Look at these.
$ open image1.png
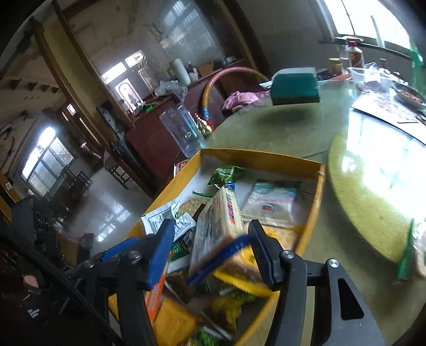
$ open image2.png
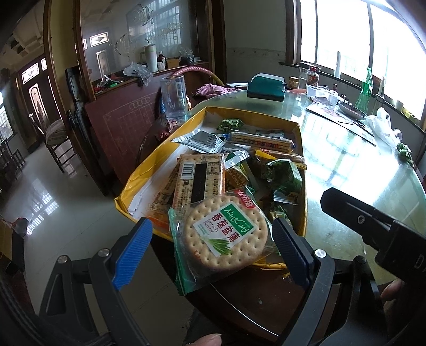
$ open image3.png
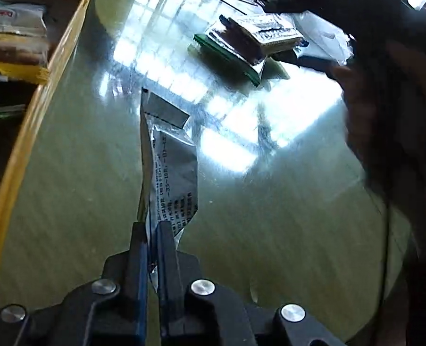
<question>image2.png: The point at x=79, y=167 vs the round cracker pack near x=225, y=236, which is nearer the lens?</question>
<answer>The round cracker pack near x=225, y=236.</answer>
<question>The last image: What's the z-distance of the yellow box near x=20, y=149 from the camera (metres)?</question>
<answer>About 0.098 metres.</answer>
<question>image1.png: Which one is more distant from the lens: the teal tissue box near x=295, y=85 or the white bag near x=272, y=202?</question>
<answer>The teal tissue box.</answer>
